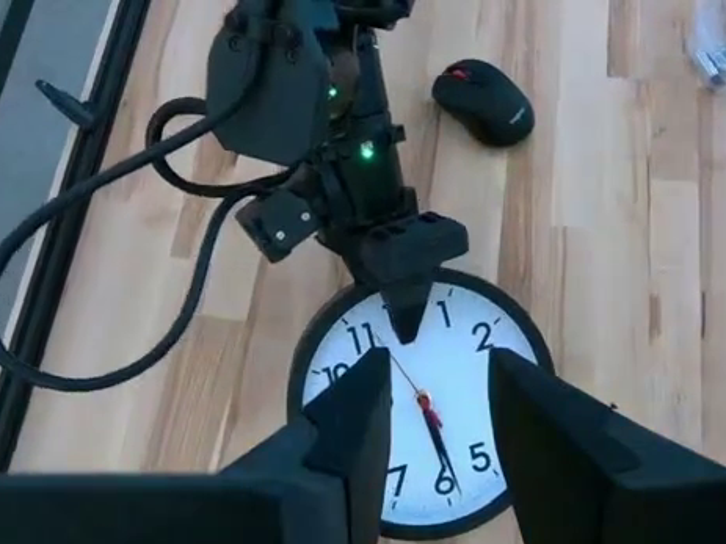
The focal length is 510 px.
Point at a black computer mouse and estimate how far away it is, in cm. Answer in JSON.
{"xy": [475, 93], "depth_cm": 47.7}
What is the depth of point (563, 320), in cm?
44.6
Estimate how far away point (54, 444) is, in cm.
43.7
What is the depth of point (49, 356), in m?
0.46
